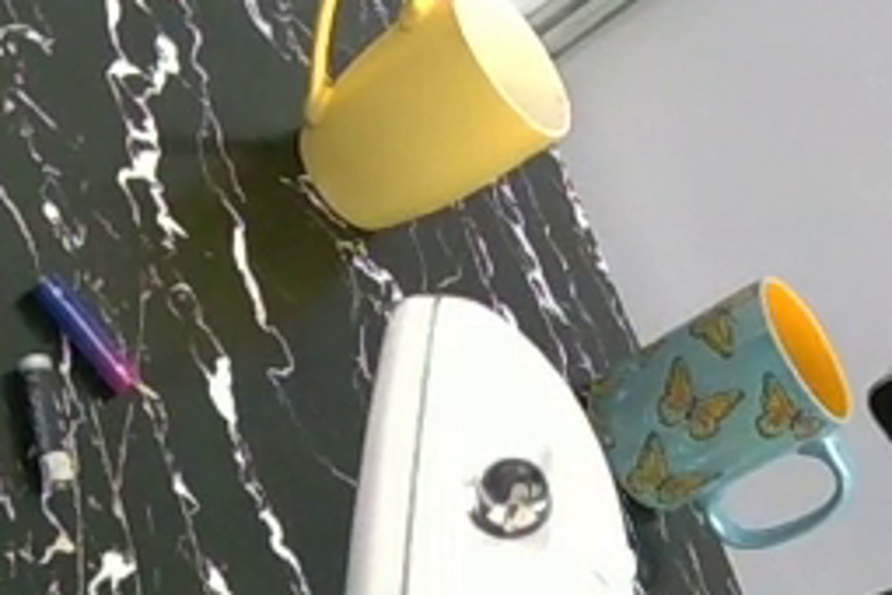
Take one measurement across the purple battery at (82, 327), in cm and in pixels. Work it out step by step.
Real size ≈ 4.5 cm
Endpoints: (42, 279), (134, 389)
Apparent size = √((134 - 42)² + (389 - 279)²) = 143 px
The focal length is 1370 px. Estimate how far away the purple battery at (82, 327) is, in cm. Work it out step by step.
Distance from the camera = focal length · real size / apparent size = 1370 · 4.5 / 143 = 43.1 cm
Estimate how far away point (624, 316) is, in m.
0.837
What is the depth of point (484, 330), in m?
0.101
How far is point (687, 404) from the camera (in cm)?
68.9
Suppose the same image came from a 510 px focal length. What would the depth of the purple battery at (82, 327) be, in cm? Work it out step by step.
Distance from the camera = focal length · real size / apparent size = 510 · 4.5 / 143 = 16.0 cm
